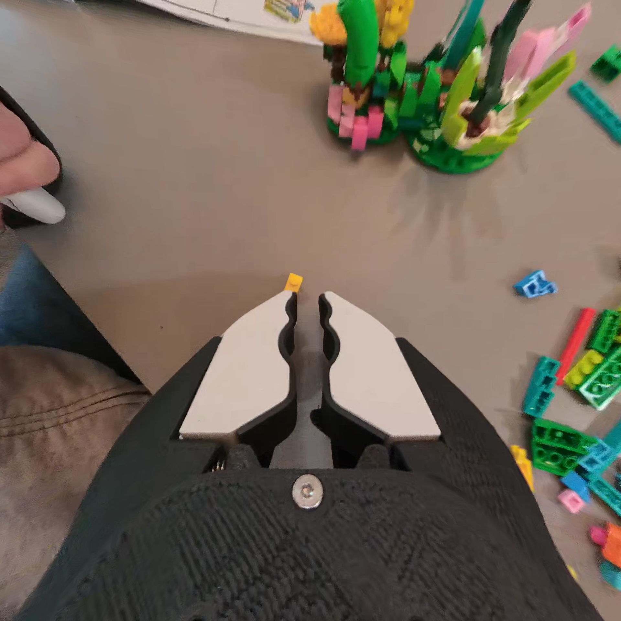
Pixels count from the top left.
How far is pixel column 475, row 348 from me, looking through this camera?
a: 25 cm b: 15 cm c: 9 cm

b

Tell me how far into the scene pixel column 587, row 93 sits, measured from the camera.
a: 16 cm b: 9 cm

a

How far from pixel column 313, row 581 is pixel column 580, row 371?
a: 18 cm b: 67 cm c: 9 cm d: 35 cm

a

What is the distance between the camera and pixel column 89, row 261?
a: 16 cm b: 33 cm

a

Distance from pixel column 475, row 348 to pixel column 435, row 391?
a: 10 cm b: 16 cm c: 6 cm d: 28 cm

a

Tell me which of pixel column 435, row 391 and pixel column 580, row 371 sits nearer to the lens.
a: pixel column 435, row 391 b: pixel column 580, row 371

a

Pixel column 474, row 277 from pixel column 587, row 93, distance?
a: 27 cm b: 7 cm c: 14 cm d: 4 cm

c

